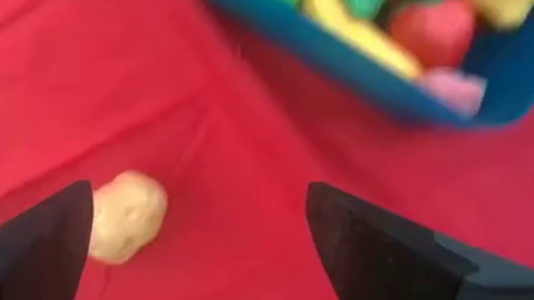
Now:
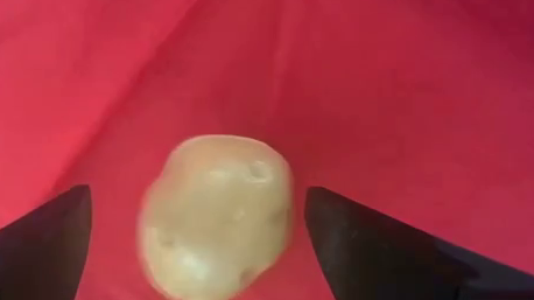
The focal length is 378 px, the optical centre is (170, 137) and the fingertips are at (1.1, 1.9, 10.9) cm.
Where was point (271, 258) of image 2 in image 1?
[145, 238]
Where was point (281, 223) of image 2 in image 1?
[154, 221]
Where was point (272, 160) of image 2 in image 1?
[160, 191]
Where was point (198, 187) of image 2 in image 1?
[122, 191]
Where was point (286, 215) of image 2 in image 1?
[156, 220]
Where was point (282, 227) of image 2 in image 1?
[153, 224]
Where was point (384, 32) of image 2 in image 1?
[236, 161]
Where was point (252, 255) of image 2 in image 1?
[135, 231]
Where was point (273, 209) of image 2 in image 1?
[151, 213]
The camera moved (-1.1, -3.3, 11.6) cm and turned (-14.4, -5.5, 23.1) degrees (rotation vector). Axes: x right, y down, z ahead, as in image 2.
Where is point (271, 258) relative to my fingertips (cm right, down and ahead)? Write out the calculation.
Match in image 1: (145, 238)
Lens distortion: small
Corrected for the turn = (145, 238) rotated by (14.4, 5.5, -23.1) degrees = (202, 138)
Parallax in y = 138 - 258 = -120 px
Pixels from centre = 138 - 137 = 1 px
Depth = (focal length * move down - pixels from centre * move ahead) / parallax = (378 * (-3.3) - 1 * 11.6) / (-120) = (-1247.4 - 11.6) / (-120) = -1259 / (-120) = 10.5 cm
Right of the camera = (x - centre x) * depth / focal length = (271 - 170) * 10.5 / 378 = 2.8 cm
Down from the camera = (y - centre y) * depth / focal length = (258 - 137) * 10.5 / 378 = 3.4 cm
From the fingertips = (right, down, depth) - fingertips = (2.8, 3.4, 10.5) - (1.1, 1.9, 10.9) = (1.7, 1.5, -0.4) cm
Between the fingers? maybe
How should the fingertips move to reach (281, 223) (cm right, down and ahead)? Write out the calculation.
Match in image 1: (154, 221)
Lens distortion: small
Corrected for the turn = (154, 221) rotated by (14.4, 5.5, -23.1) degrees = (204, 120)
Parallax in y = 120 - 223 = -103 px
Pixels from centre = 120 - 137 = -17 px
Depth = (focal length * move down - pixels from centre * move ahead) / parallax = (378 * (-3.3) - (-17) * 11.6) / (-103) = (-1247.4 - (-197.2)) / (-103) = -1050.2 / (-103) = 10.2 cm
Right of the camera = (x - centre x) * depth / focal length = (281 - 170) * 10.2 / 378 = 3.0 cm
Down from the camera = (y - centre y) * depth / focal length = (223 - 137) * 10.2 / 378 = 2.3 cm
From the fingertips = (right, down, depth) - fingertips = (3.0, 2.3, 10.2) - (1.1, 1.9, 10.9) = (1.9, 0.4, -0.7) cm
Between the fingers? yes
